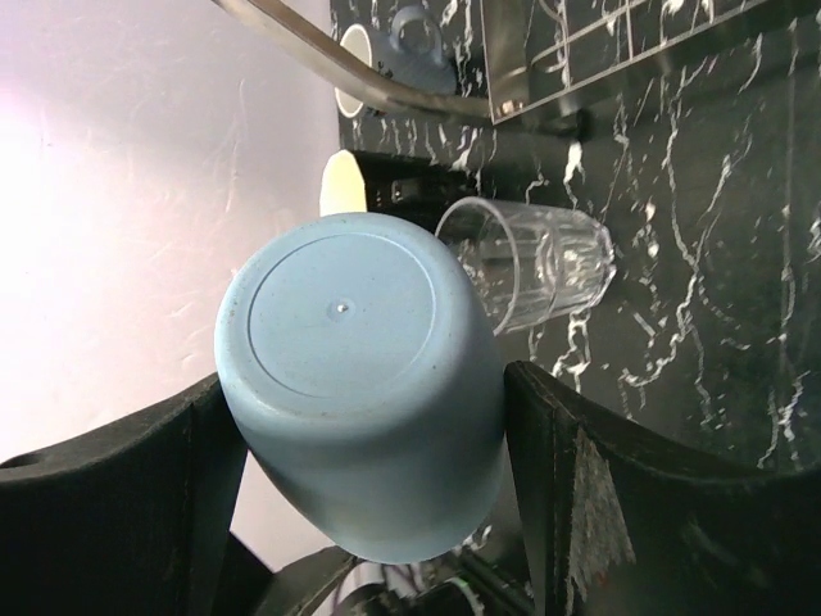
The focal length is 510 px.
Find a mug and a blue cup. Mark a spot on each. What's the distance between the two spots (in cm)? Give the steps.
Mug: pixel (426, 71), depth ≈ 40.6 cm
Blue cup: pixel (361, 359), depth ≈ 10.3 cm
Offset across the image ≈ 20.6 cm
Depth offset = 40.6 − 10.3 = 30.3 cm
Distance = √(offset across the image² + depth offset²) = √(20.6² + 30.3²) = 36.6 cm
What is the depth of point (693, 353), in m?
0.276
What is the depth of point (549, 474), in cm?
10.5
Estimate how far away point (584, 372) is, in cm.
34.4
